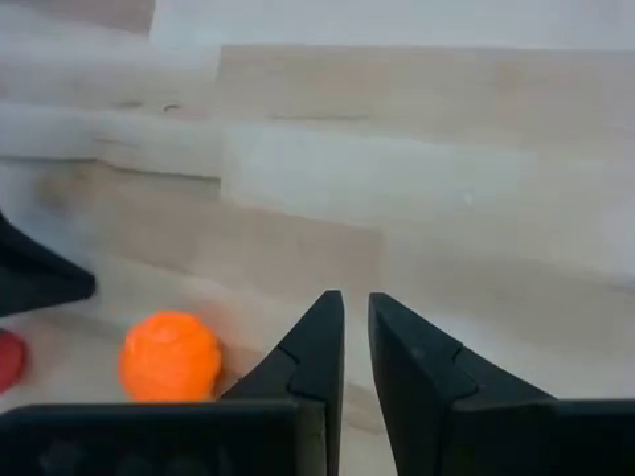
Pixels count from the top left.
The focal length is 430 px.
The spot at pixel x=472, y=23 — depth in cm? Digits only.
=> 19.1
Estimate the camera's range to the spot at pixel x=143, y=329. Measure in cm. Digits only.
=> 22.2
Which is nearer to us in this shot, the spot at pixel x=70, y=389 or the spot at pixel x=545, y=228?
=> spot at pixel x=545, y=228
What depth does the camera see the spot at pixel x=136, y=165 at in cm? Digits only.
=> 26.3
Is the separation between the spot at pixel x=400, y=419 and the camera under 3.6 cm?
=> No.
